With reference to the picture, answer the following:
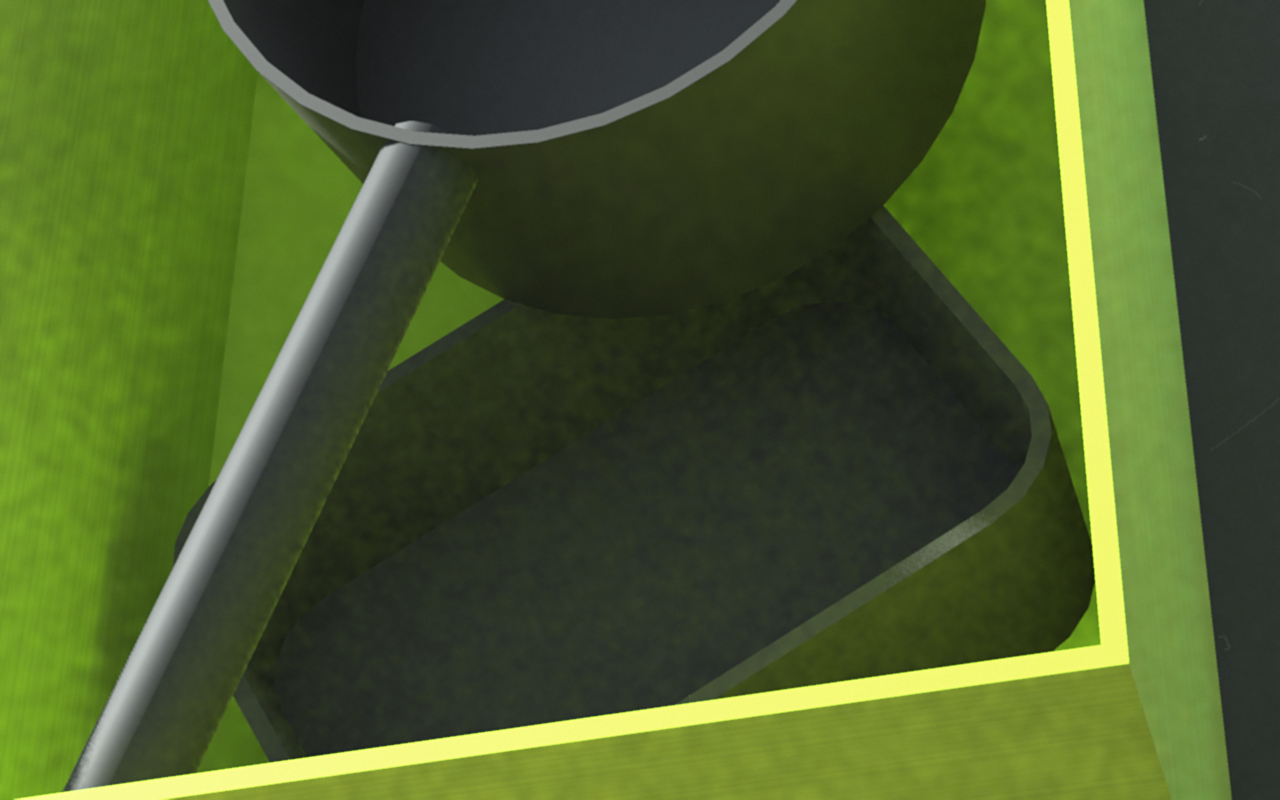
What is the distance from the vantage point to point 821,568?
77.5 centimetres

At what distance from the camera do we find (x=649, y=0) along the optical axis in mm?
798

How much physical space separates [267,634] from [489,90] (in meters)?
0.146

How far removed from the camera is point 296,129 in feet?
3.024

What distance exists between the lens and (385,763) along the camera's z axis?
0.573 metres

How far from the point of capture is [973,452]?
0.783 m

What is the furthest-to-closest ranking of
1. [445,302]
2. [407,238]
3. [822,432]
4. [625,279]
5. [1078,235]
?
[445,302] > [822,432] > [625,279] > [407,238] > [1078,235]

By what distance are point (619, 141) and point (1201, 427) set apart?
0.578 feet

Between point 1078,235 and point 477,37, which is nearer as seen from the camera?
point 1078,235

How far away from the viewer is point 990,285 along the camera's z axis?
2.677ft

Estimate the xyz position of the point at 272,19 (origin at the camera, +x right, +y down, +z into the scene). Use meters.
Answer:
(-0.087, -0.090, 0.764)

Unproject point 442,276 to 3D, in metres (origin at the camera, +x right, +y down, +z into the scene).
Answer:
(-0.053, -0.033, 0.872)

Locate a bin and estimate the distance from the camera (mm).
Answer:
(676, 513), 797 mm

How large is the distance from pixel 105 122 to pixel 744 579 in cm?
20.2

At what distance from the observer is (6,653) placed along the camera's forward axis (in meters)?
0.716

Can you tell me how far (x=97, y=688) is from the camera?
0.761 m

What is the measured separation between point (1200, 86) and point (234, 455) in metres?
0.305
